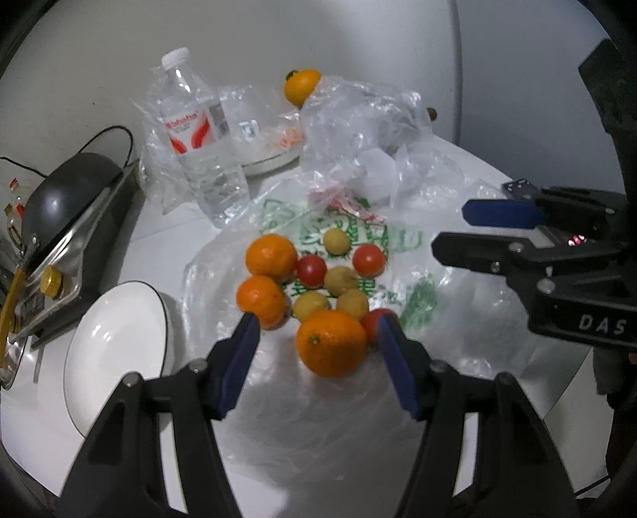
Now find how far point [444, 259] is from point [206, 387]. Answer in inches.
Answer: 4.8 in
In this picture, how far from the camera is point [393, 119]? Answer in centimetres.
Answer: 21.5 cm
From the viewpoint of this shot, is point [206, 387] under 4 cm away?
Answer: nope
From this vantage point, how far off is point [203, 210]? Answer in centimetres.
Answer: 27.8 cm
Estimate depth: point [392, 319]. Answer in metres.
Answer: 0.108 m
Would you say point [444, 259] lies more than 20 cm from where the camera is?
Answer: nope
